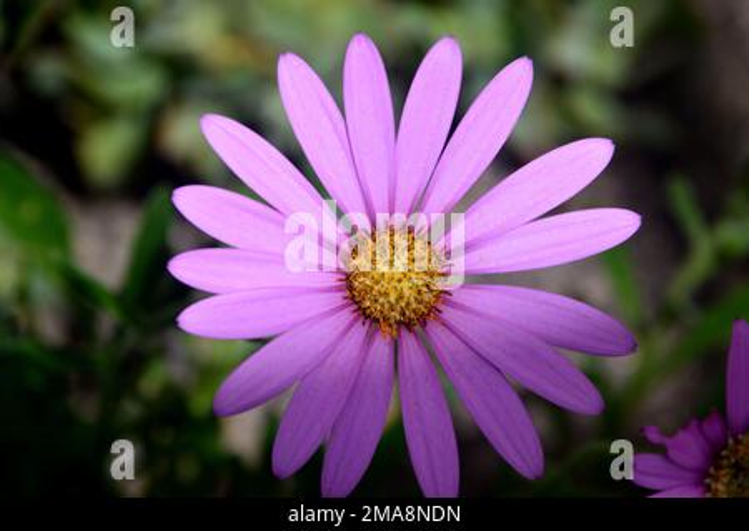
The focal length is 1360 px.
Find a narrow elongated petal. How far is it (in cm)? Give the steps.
Location: (550, 318)
Opposite edges: (455, 290), (634, 345)
Apparent span = sqrt((634 - 455)^2 + (345 - 290)^2) = 187 px
Physical span: about 2.2 cm
Depth = focal length * physical span / apparent span = 1360 * 2.2 / 187 = 16.0 cm
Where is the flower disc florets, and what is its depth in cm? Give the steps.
Location: (395, 278)
Opposite edges: (375, 232), (415, 327)
Apparent span = sqrt((415 - 375)^2 + (327 - 232)^2) = 103 px
Physical span: about 1.4 cm
Depth = focal length * physical span / apparent span = 1360 * 1.4 / 103 = 18.5 cm
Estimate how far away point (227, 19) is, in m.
0.264
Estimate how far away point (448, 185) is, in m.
0.171
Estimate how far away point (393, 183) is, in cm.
17.3
